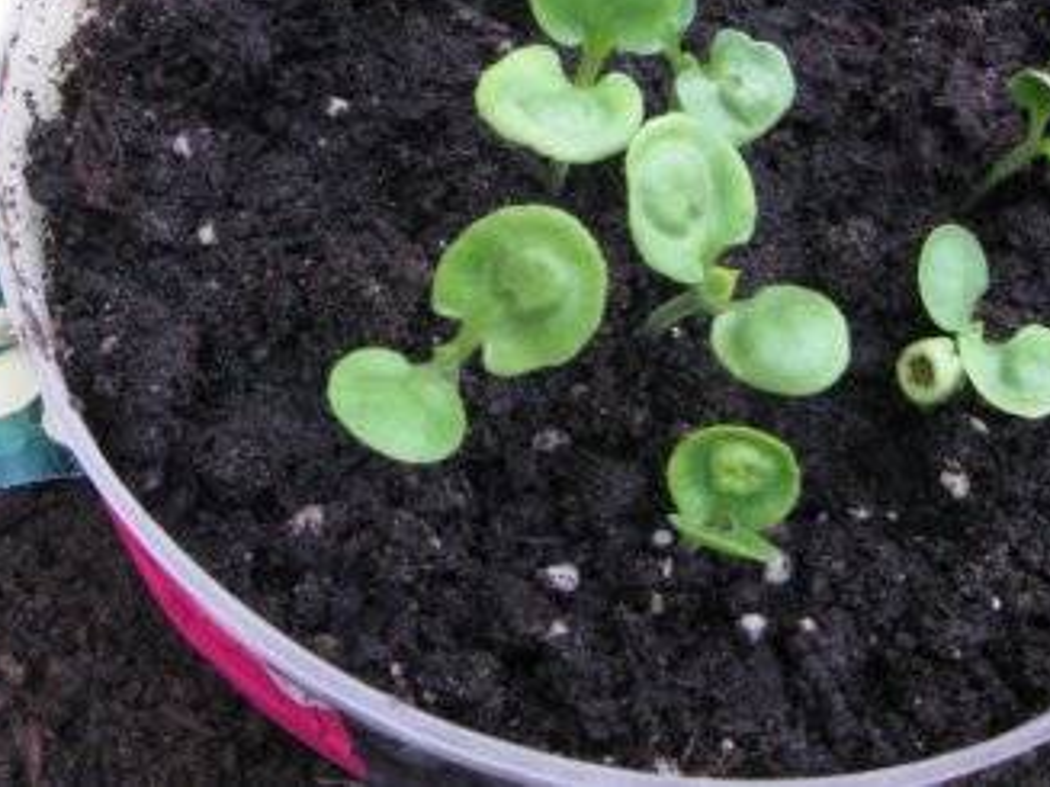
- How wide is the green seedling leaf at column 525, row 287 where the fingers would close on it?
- 1.8cm
